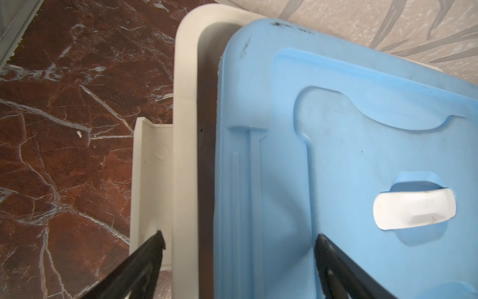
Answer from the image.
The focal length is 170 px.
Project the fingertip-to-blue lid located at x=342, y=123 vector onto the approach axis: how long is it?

Approximately 4.9 centimeters

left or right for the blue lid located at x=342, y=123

Right

